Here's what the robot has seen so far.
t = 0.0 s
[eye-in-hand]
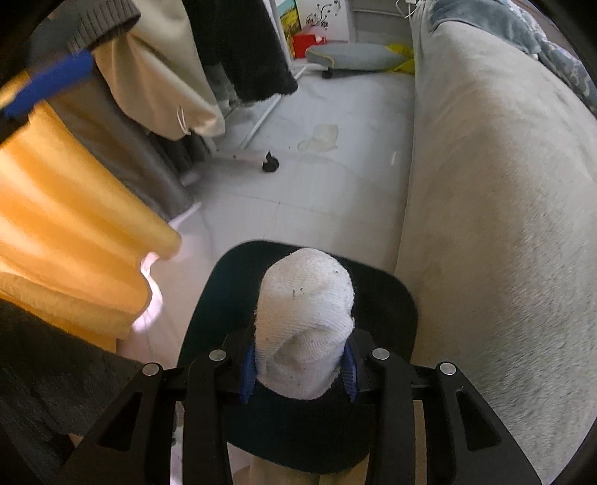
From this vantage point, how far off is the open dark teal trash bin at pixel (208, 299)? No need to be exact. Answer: Roughly 23 cm.
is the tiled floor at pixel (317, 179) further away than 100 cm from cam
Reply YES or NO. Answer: NO
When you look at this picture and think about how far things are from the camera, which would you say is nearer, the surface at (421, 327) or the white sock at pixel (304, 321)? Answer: The white sock at pixel (304, 321) is closest.
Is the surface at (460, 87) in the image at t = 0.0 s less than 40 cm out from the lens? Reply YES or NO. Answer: YES
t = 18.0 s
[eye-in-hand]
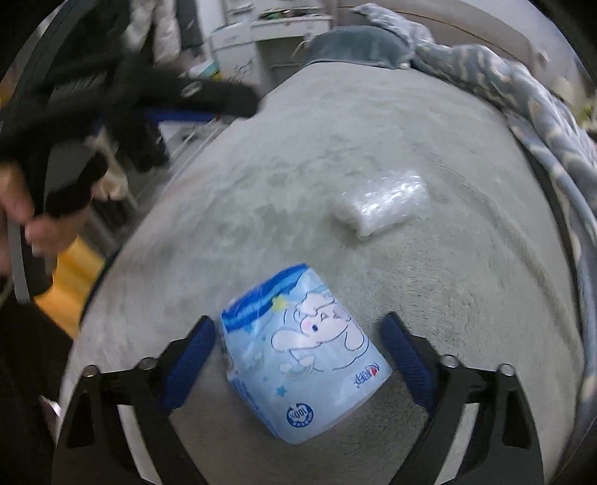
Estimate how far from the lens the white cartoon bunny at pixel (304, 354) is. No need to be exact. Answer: 9 cm from the camera.
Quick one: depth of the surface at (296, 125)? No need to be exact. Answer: It's about 25 cm away.
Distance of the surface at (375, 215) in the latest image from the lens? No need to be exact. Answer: The surface at (375, 215) in the latest image sits about 13 cm away.
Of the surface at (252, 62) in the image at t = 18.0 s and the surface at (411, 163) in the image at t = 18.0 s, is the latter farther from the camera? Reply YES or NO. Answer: NO
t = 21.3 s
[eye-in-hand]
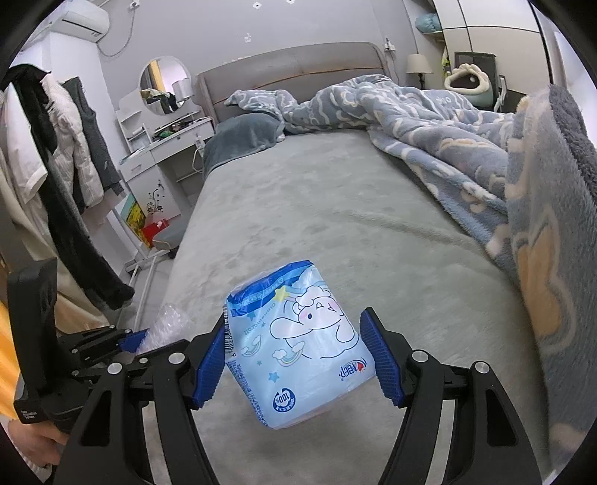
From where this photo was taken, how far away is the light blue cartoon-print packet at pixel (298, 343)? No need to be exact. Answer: Depth: 9 cm.
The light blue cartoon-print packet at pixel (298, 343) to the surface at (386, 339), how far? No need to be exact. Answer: roughly 4 cm
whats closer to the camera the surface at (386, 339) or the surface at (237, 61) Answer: Looks like the surface at (386, 339).
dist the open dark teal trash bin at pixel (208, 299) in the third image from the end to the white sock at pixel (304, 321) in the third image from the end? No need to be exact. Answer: Roughly 18 cm.
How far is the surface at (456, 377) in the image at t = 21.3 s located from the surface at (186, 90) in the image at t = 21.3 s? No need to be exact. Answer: My estimate is 186 cm.
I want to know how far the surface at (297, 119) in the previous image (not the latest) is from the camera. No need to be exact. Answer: About 26 cm from the camera.
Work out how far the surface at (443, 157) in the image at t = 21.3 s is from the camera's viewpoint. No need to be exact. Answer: 32 cm from the camera.
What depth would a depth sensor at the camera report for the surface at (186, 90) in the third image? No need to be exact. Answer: Looks like 119 cm.
